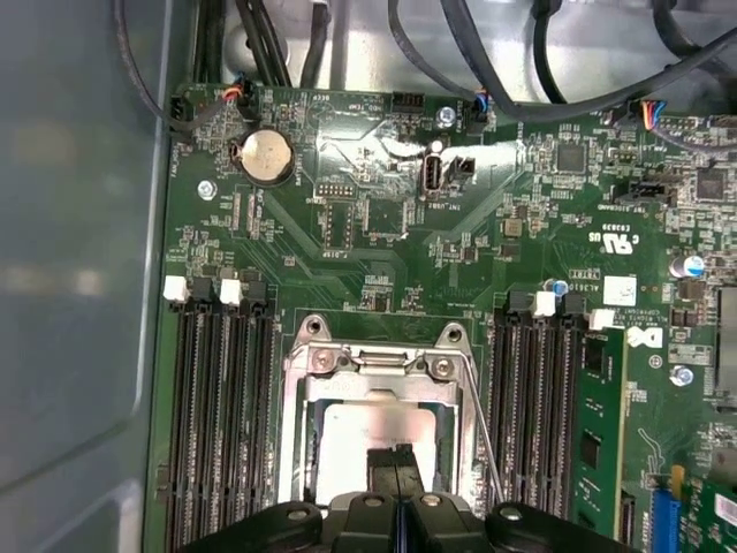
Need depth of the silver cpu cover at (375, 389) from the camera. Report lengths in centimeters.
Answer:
17.5 cm
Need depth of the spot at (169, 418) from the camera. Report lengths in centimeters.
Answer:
17.9 cm
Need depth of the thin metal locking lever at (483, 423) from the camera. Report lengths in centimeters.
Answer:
17.9 cm
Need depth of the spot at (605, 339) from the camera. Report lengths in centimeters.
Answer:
16.1 cm
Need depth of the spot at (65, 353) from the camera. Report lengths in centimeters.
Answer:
13.0 cm
